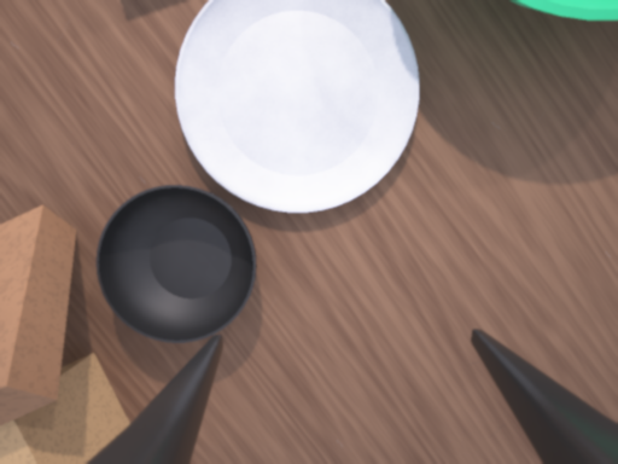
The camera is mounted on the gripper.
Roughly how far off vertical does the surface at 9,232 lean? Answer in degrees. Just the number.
48
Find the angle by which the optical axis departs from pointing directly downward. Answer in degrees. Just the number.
4
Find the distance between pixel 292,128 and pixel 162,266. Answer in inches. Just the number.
4.5
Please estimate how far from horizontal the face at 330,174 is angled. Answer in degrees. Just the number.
14
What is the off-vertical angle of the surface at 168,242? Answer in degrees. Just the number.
90
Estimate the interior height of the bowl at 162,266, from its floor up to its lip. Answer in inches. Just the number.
1.0
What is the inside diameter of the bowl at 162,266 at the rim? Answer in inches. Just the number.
3.3
